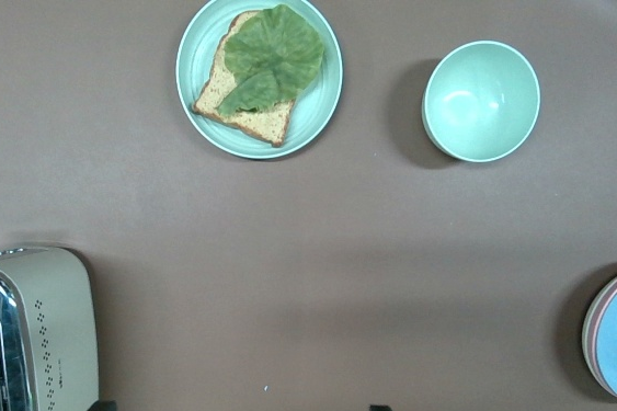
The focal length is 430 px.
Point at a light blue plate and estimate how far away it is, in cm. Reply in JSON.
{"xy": [316, 104], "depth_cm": 51.7}
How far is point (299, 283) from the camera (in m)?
0.558
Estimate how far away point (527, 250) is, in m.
0.561
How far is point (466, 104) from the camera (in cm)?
52.2
